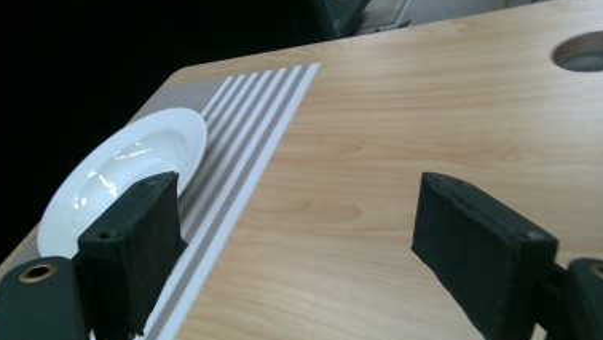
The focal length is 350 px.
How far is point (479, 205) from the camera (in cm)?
7.8
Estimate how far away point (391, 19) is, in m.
1.691
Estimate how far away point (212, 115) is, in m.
0.442
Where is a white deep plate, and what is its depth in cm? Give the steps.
Pixel: (118, 168)
Endpoints: (39, 224), (206, 130)
Size in the image = √((206 - 39)² + (224 - 130)²) = 192 px
True size ≈ 20.7 cm
Distance = focal length · true size / size in the image = 350 · 20.7 / 192 = 37.7 cm
